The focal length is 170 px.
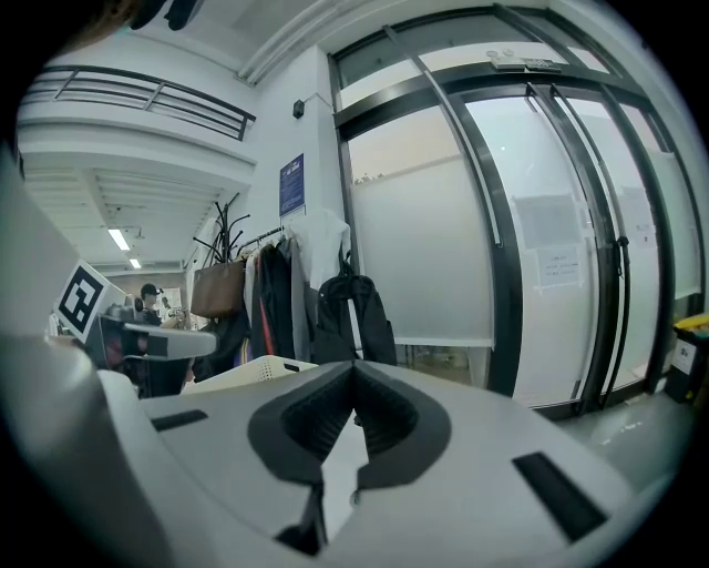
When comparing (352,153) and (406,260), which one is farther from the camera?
(352,153)

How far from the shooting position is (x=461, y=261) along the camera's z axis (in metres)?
0.908

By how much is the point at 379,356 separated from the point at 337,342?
0.162m

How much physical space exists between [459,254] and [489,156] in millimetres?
651

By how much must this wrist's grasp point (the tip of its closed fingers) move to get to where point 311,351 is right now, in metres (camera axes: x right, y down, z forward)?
(-0.191, 0.274, 0.639)

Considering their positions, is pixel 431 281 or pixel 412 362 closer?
pixel 431 281

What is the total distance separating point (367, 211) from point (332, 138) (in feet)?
2.437

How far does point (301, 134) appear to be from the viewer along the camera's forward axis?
42.82 inches

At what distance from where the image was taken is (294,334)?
2.343 feet

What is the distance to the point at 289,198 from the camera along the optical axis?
1158mm

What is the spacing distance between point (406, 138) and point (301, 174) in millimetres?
849

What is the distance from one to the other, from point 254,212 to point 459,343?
6.789 feet

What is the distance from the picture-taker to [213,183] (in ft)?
4.300

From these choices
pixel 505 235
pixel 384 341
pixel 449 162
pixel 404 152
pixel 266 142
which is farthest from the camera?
pixel 266 142

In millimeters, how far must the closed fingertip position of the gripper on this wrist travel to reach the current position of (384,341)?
545

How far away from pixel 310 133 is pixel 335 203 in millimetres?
641

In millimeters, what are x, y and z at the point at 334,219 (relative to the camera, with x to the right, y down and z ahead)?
(-100, -315, 808)

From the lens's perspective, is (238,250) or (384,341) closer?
(384,341)

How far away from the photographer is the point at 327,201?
1.048 m

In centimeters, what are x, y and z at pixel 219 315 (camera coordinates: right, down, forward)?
(-70.1, 17.7, 73.2)

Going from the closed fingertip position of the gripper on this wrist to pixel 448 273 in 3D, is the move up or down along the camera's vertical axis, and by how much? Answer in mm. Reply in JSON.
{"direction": "up", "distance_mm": 104}

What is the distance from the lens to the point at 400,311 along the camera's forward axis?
1.146 m

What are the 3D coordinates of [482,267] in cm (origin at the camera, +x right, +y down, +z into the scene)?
(75.8, -8.2, 84.5)

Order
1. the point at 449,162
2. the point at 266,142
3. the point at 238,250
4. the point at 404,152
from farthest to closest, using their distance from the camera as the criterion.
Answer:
the point at 266,142 > the point at 238,250 > the point at 404,152 > the point at 449,162

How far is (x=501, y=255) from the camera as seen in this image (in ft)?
2.451

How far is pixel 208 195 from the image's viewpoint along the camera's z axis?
181.6 centimetres

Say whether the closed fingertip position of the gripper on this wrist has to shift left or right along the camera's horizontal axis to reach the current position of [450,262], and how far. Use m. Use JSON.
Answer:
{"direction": "right", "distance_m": 0.601}
